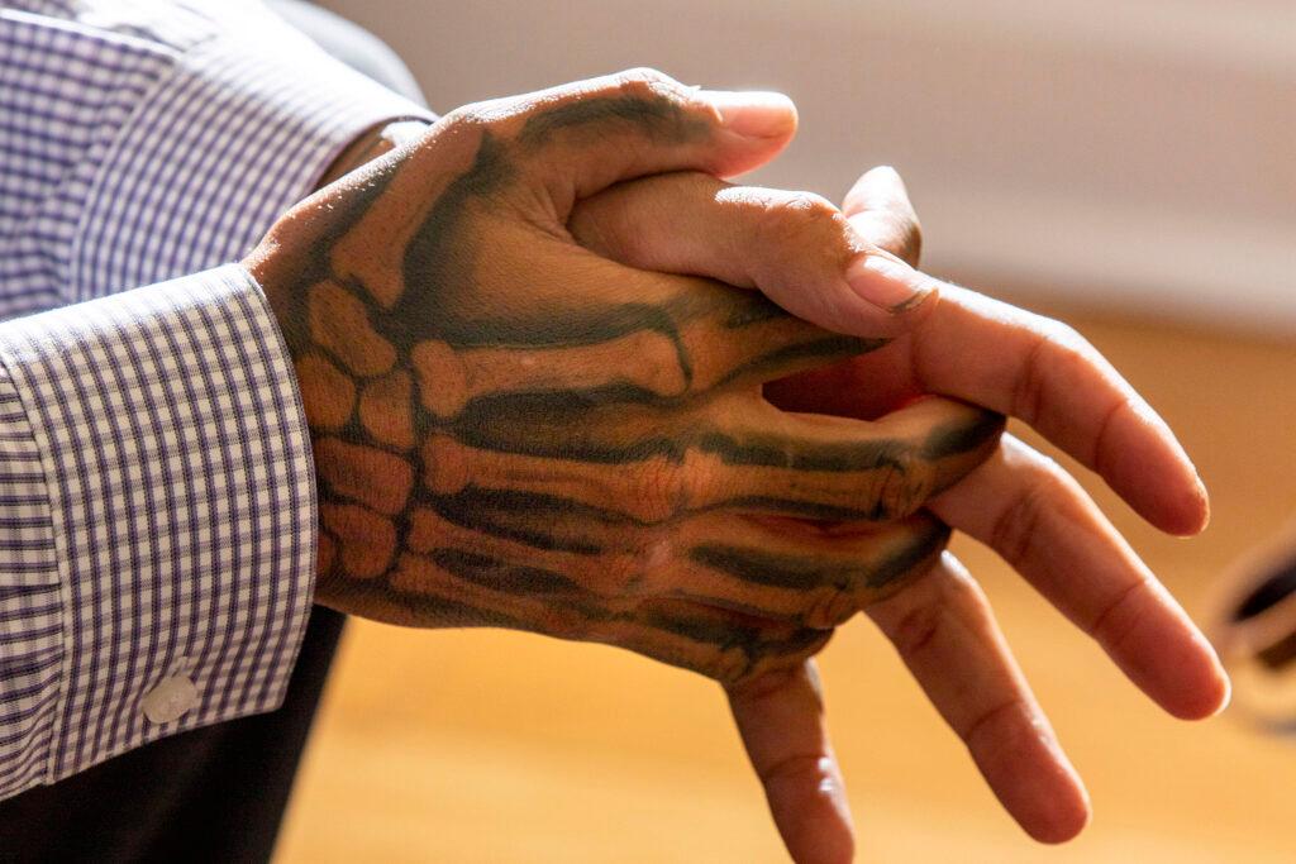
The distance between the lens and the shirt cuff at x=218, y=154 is 40.3 cm.
